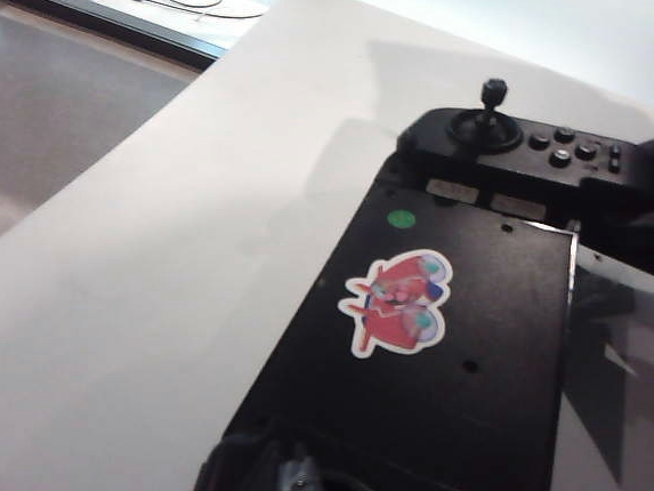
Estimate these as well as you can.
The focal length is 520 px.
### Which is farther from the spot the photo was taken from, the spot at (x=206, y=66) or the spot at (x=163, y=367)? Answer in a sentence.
It's the spot at (x=206, y=66).

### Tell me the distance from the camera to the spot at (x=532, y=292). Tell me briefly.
17.7 cm from the camera.

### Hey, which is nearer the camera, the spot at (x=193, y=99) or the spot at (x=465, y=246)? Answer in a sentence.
The spot at (x=465, y=246) is closer.

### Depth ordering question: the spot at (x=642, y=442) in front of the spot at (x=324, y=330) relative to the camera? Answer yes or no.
no

